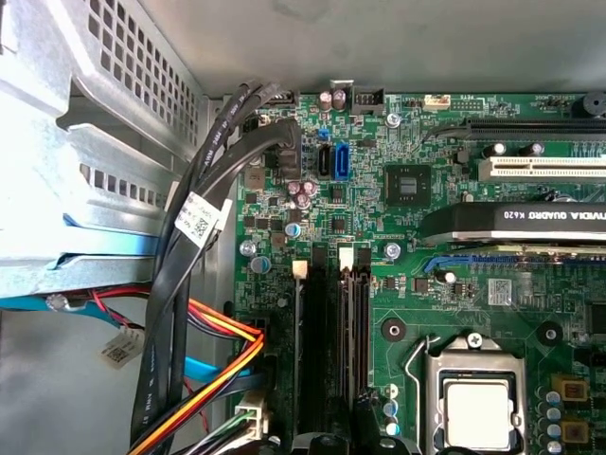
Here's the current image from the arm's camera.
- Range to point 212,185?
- 5.0 in
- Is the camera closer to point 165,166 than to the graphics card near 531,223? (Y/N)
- N
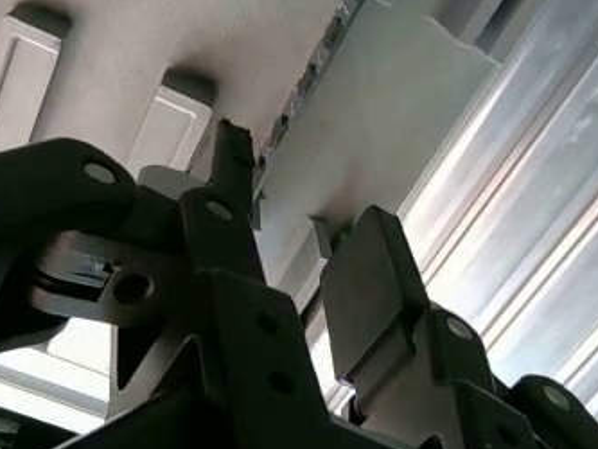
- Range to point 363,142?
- 9.2 in
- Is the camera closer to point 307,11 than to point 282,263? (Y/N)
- Y
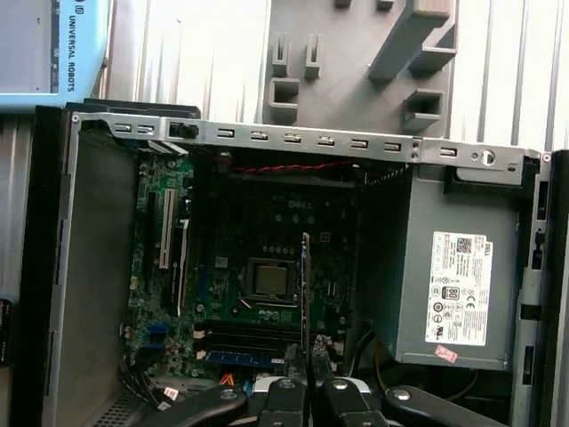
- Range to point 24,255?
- 9.1 in
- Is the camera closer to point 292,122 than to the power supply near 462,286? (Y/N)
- N
